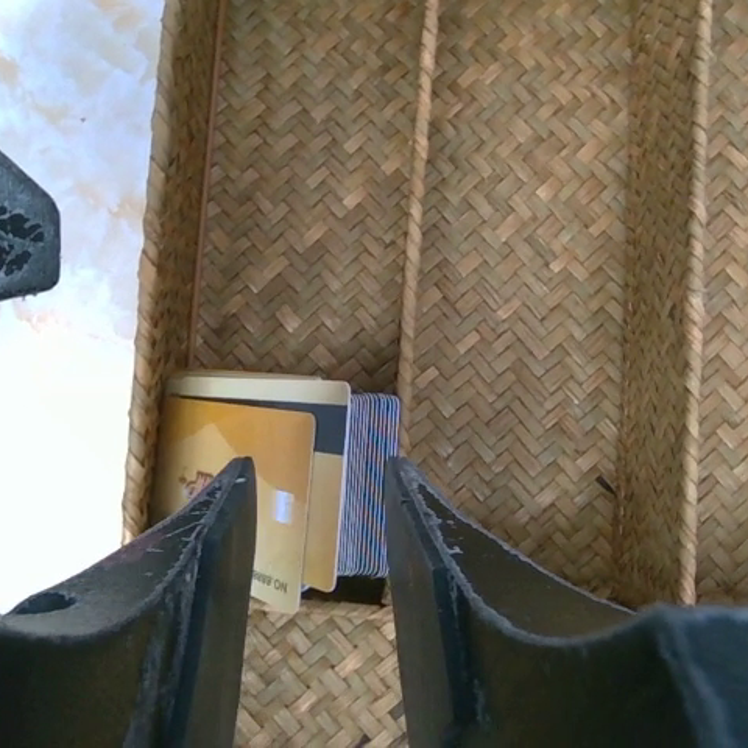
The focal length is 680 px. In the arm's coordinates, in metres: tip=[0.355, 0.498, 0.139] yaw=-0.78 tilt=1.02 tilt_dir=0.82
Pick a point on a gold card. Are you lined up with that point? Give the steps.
Gold card: pixel (212, 432)
Spot straight below the gripper: (328, 473)
Error right in the image ~ -0.037 m
Error up in the image ~ 0.013 m
Image right, in the arm's axes = (cos(yaw), sin(yaw)) = (cos(-0.78), sin(-0.78)) = (0.711, -0.703)
Image up, in the arm's axes = (-sin(yaw), cos(yaw)) = (0.703, 0.711)
Move = error right * image right + error up * image up = -0.037 * (0.711, -0.703) + 0.013 * (0.703, 0.711) = (-0.017, 0.035) m
New position = tip + move = (0.355, 0.498) + (-0.017, 0.035) = (0.338, 0.533) m
Length of the move = sqrt((-0.017)**2 + 0.035**2) = 0.039 m
Lined up (within 0.02 m)? 0.039 >= 0.02, so no
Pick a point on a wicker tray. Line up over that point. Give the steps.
Wicker tray: pixel (510, 214)
Spot straight below the gripper: (328, 473)
Error right in the image ~ 0.067 m
Error up in the image ~ 0.101 m
Image right, in the arm's axes = (cos(yaw), sin(yaw)) = (cos(-0.78), sin(-0.78)) = (0.711, -0.703)
Image up, in the arm's axes = (-sin(yaw), cos(yaw)) = (0.703, 0.711)
Move = error right * image right + error up * image up = 0.067 * (0.711, -0.703) + 0.101 * (0.703, 0.711) = (0.119, 0.025) m
New position = tip + move = (0.355, 0.498) + (0.119, 0.025) = (0.474, 0.523) m
Length of the move = sqrt(0.119**2 + 0.025**2) = 0.122 m
Lined up to begin with (within 0.02 m)? 0.122 >= 0.02, so no
